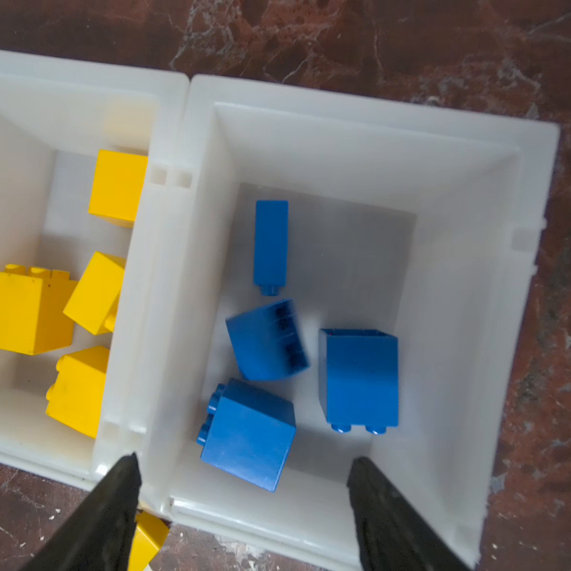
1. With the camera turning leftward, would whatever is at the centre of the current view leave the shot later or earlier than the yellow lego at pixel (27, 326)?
Earlier.
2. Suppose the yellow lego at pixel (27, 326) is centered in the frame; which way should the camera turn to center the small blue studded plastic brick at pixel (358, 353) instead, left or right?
Right.
